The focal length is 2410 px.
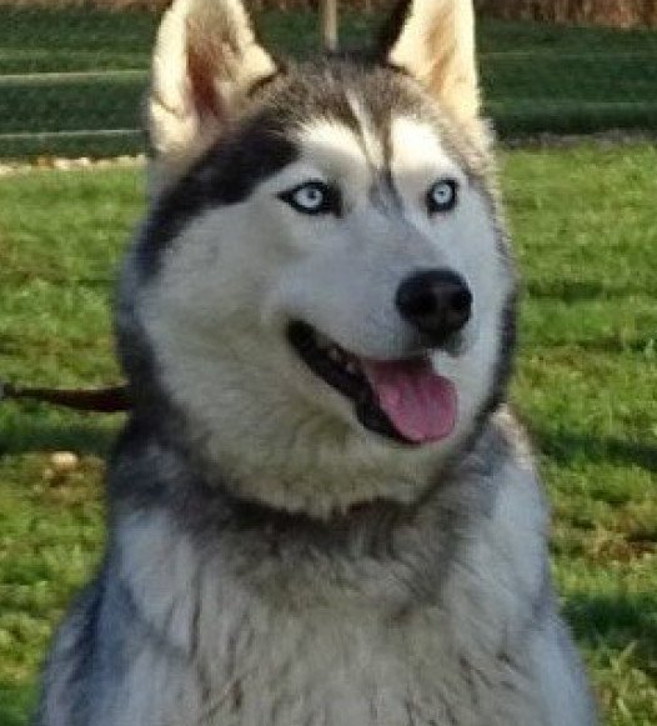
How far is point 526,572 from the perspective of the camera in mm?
3767

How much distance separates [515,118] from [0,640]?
1174 cm

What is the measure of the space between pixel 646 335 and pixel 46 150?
294 inches

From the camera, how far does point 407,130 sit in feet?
12.5

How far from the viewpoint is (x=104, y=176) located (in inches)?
557

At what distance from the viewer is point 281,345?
371 cm

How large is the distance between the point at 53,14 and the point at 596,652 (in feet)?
55.3

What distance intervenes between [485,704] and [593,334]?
5.74 m

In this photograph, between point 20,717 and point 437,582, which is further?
point 20,717

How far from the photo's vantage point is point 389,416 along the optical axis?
3.64 m

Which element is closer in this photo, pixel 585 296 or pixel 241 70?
pixel 241 70

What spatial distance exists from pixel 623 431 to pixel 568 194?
5612mm

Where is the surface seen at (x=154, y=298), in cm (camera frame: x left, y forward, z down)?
(27, 372, -10)

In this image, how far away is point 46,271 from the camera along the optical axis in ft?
35.5

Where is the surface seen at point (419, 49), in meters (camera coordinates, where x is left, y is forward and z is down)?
(-0.15, 4.04, -0.52)

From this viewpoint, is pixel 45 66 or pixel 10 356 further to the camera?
pixel 45 66

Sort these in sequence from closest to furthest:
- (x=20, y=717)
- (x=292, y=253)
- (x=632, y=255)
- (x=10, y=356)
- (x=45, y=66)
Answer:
(x=292, y=253) < (x=20, y=717) < (x=10, y=356) < (x=632, y=255) < (x=45, y=66)

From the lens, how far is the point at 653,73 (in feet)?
64.5

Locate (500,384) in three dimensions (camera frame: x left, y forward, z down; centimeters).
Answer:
(-27, 377, 3)

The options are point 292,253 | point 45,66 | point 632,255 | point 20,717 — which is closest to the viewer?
point 292,253

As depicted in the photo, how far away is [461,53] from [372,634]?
3.37 feet

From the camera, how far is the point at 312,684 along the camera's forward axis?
3601 millimetres

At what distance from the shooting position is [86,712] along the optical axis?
3796 millimetres
